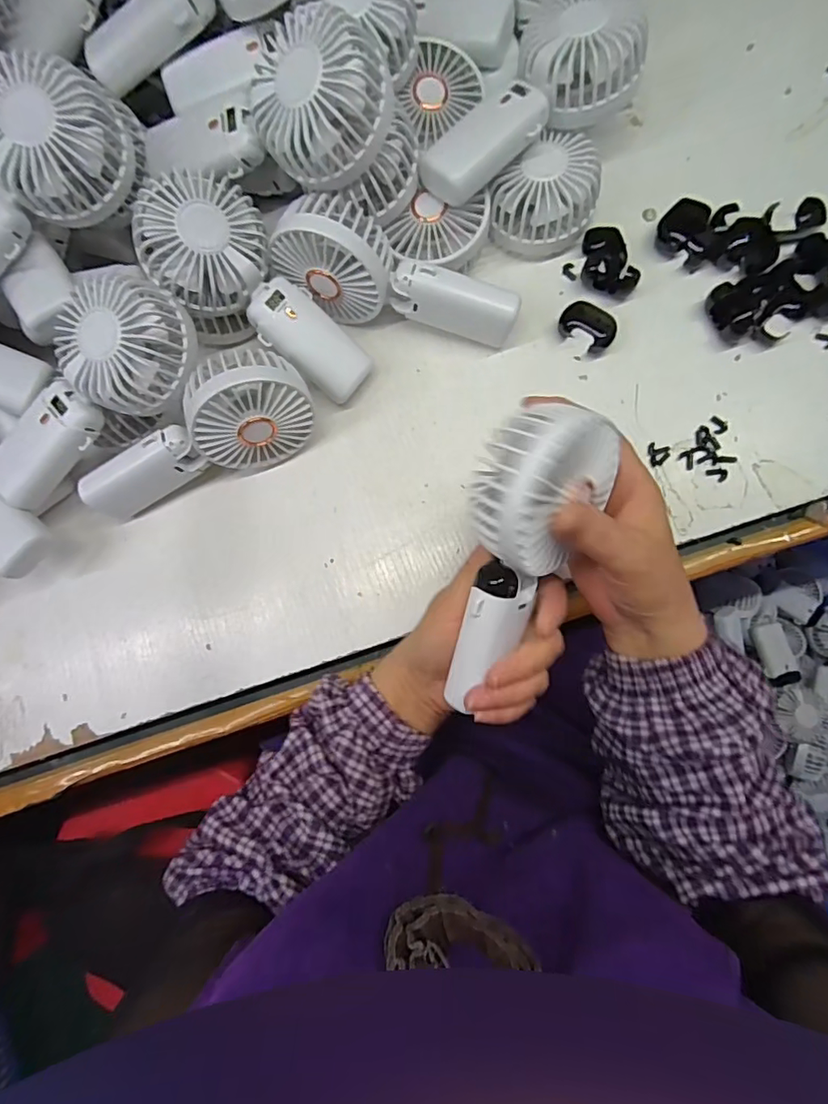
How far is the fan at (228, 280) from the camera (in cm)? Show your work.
Endpoints: (143, 182), (369, 375)
Real size: about 21.3 cm
Apparent size = sqrt((369 - 143)^2 + (375 - 182)^2) = 297 px
Focal length: about 520 px
Depth = focal length * real size / apparent size = 520 * 21.3 / 297 = 37.3 cm
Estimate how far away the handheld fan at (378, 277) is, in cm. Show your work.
Endpoints: (280, 217), (504, 345)
Real size: about 18.9 cm
Apparent size = sqrt((504 - 280)^2 + (345 - 217)^2) = 258 px
Depth = focal length * real size / apparent size = 520 * 18.9 / 258 = 38.1 cm
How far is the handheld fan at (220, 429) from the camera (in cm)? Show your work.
Endpoints: (78, 484), (312, 398)
Real size: about 18.1 cm
Apparent size = sqrt((312 - 78)^2 + (484 - 398)^2) = 249 px
Depth = focal length * real size / apparent size = 520 * 18.1 / 249 = 37.8 cm
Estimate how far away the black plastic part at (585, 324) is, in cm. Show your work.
Endpoints: (561, 312), (614, 340)
Real size: about 4.6 cm
Apparent size = sqrt((614 - 561)^2 + (340 - 312)^2) = 60 px
Depth = focal length * real size / apparent size = 520 * 4.6 / 60 = 39.9 cm
